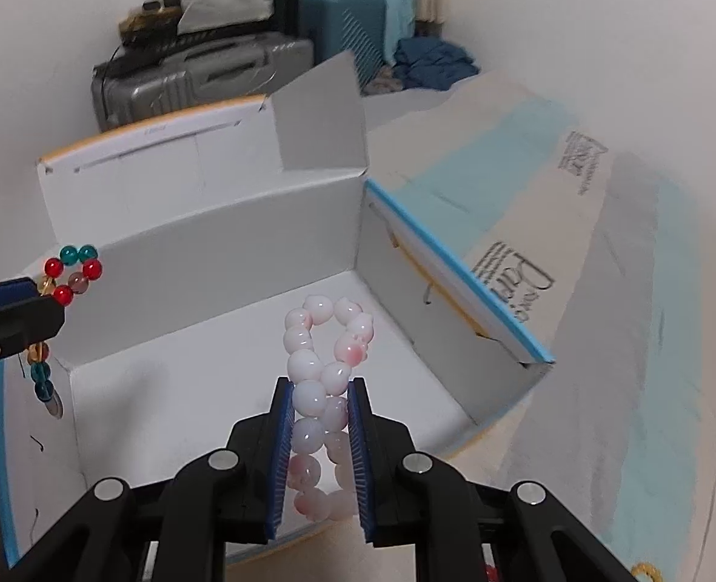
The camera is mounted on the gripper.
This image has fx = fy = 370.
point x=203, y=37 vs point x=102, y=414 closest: Point x=102, y=414.
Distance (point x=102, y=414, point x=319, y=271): 26 cm.
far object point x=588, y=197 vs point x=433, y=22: Point x=433, y=22.
